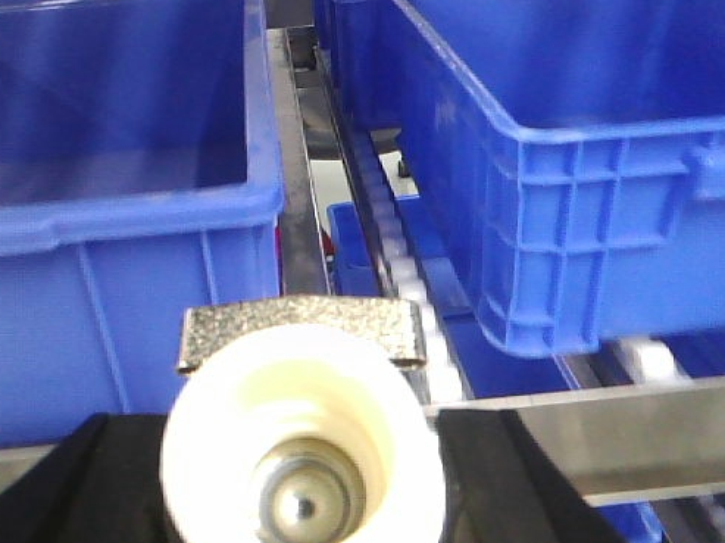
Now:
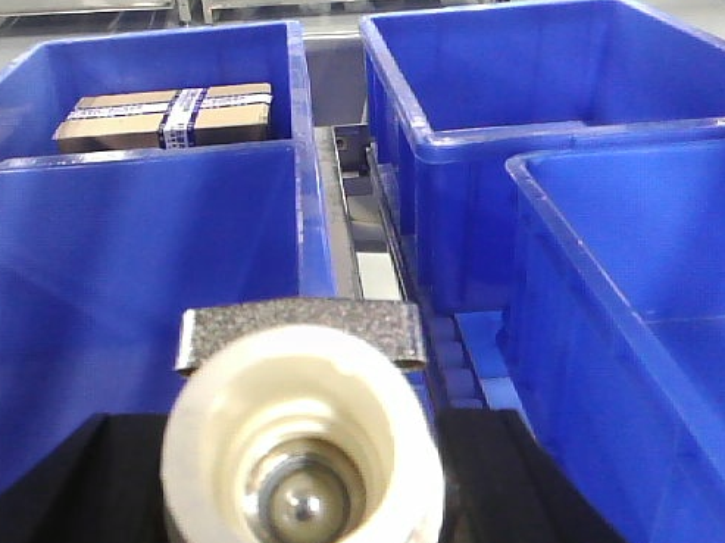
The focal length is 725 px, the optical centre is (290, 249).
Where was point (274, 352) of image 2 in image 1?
moved
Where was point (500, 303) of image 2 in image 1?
[400, 117]
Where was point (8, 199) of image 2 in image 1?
[41, 29]
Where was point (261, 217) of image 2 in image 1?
[224, 43]
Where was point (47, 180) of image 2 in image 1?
[69, 14]
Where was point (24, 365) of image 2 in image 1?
[52, 163]
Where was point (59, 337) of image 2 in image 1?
[77, 144]
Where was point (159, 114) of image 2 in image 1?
hidden
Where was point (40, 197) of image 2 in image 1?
[64, 28]
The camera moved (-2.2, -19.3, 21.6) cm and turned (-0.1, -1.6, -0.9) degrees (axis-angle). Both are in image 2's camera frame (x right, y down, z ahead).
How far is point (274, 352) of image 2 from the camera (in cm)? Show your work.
In image 1: it moved, so can't triangulate
Depth by eye ≈ 10.4 cm
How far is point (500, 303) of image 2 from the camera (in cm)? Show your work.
In image 1: (400, 117)
Lens distortion: small
Without the rotation = (400, 117) rotated by (0.1, 1.6, 0.9) degrees = (423, 117)
Shift in y = 117 - 303 = -186 px
Pixels from centre = 117 - 249 = -132 px
Depth = (focal length × move down - pixels from centre × move ahead) / shift = (725 × (-19.3) - (-132) × 21.6) / (-186) = (-13992.5 - (-2851.2)) / (-186) = -11141.3 / (-186) = 59.9 cm
